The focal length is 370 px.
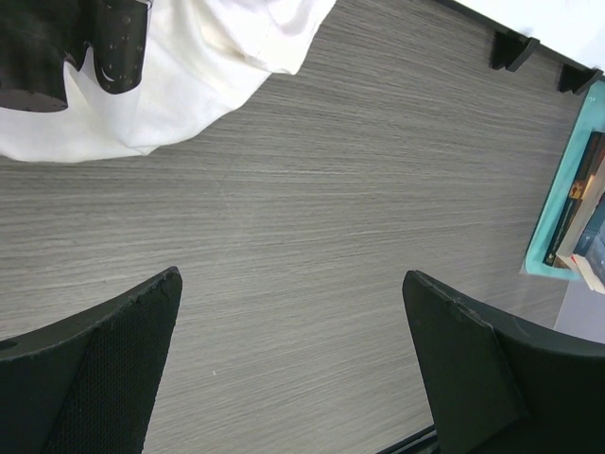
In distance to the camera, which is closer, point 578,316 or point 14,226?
point 14,226

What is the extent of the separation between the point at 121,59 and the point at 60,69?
0.129ft

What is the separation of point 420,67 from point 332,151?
0.11m

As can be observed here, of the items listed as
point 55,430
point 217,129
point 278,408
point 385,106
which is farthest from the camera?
point 278,408

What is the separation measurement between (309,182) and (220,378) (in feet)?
0.55

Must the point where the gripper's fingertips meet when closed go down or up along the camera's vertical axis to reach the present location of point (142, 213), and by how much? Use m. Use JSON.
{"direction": "up", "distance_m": 0.028}

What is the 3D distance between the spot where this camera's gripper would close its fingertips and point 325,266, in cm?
16.6

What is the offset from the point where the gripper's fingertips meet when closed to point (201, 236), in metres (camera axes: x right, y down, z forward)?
(-0.064, -0.013, 0.098)

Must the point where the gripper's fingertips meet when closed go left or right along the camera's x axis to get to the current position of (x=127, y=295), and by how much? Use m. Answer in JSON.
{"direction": "left", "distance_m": 0.049}

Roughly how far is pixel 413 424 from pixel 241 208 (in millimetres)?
387

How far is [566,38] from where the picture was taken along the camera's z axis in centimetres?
35.1

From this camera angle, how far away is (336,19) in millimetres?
255

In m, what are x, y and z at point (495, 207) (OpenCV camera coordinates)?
(0.226, -0.025, 0.433)

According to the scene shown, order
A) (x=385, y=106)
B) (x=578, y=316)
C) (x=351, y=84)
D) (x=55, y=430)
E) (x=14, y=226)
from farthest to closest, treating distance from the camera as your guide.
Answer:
(x=578, y=316)
(x=385, y=106)
(x=351, y=84)
(x=14, y=226)
(x=55, y=430)

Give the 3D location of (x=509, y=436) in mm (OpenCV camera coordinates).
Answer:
(43, 44, 77)

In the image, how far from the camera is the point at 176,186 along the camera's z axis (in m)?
0.23

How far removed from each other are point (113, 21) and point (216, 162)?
3.92 inches

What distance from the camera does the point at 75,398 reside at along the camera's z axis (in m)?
0.08

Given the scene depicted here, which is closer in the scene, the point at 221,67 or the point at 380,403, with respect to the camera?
the point at 221,67

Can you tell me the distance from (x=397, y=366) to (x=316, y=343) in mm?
134

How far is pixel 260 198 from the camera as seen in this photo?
262 millimetres

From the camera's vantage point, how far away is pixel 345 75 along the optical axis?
0.893 feet

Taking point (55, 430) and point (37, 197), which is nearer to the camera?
point (55, 430)

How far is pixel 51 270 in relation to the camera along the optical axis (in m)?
0.20

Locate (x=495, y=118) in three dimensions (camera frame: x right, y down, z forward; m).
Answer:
(0.202, -0.116, 0.386)

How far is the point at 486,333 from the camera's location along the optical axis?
3.32 inches

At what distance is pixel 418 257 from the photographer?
379 millimetres
